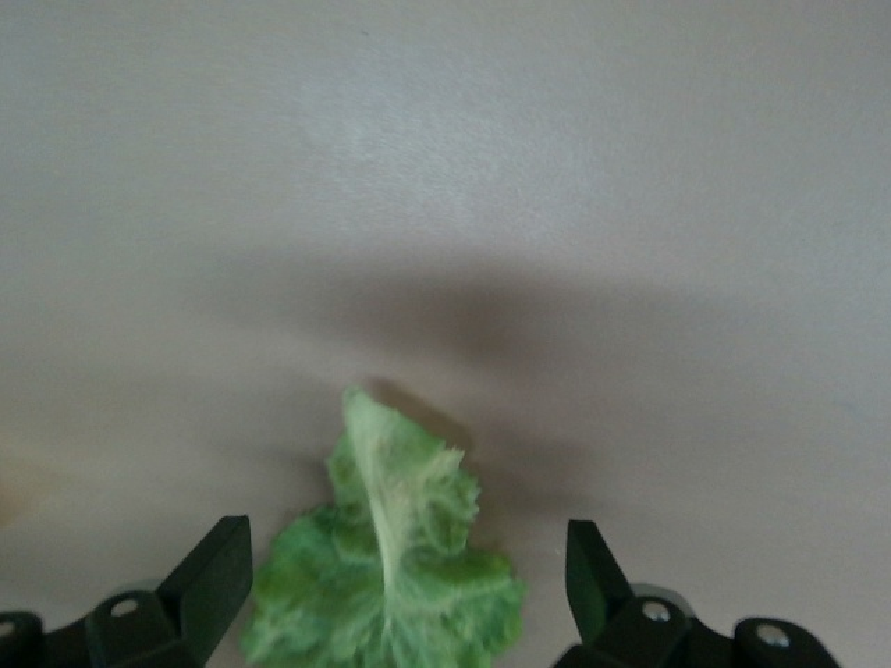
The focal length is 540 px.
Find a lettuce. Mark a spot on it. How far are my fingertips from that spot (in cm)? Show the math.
Where the fingertips would meet: at (413, 532), depth ~ 16.4 cm
Lettuce: at (372, 583), depth ~ 22.0 cm
Ahead = object depth - fingertip depth = 22.0 - 16.4 = 5.6 cm
Right of the fingertips ~ -2.1 cm
Down from the fingertips ~ 4.2 cm
Distance = sqrt(ahead**2 + right**2 + down**2) = sqrt(5.6**2 + (-2.1)**2 + 4.2**2) = 7.3 cm
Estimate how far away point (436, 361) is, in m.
0.212
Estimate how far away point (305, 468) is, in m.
0.223
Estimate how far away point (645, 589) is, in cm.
22.5
